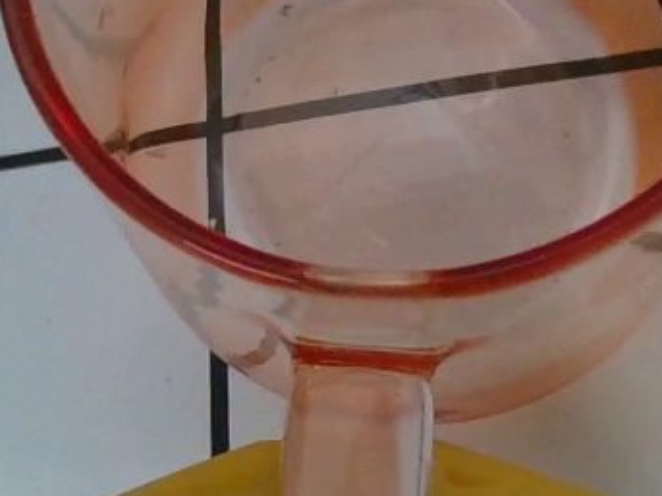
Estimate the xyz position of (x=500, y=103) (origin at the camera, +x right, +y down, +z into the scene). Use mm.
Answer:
(34, -29, 152)

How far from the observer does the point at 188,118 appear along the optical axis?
0.544 ft

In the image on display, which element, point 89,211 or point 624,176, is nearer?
point 624,176

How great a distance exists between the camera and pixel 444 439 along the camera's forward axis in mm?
141

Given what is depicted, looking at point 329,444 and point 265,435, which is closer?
point 329,444

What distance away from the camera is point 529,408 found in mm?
139

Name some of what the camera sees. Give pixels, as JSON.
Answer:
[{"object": "orange see-through dripper", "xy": [408, 22]}]

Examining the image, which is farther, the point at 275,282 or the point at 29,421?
the point at 29,421

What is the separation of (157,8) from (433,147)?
2.40 inches

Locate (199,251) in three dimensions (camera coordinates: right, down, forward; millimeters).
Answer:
(-11, 0, 67)

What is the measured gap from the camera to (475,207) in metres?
0.15

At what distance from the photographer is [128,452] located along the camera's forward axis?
0.512 feet

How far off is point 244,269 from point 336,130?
0.322ft

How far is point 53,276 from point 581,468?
11.6 cm

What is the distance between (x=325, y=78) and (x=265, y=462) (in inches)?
3.88

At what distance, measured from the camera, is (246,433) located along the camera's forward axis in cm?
15.1

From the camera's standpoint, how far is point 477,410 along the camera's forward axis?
5.44 inches

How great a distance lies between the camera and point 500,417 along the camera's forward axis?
0.458 feet
